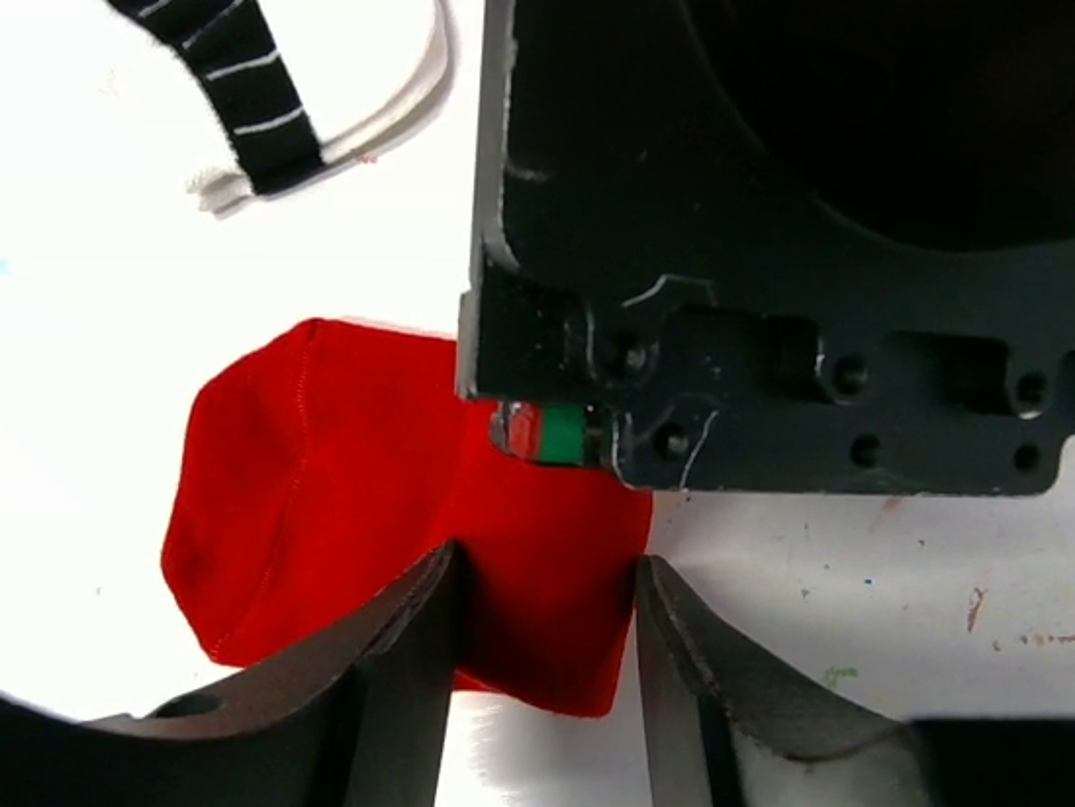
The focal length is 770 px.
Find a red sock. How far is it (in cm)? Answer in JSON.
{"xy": [335, 461], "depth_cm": 17.0}
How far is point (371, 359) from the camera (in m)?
0.173
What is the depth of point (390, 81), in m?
0.179
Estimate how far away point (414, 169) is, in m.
0.188
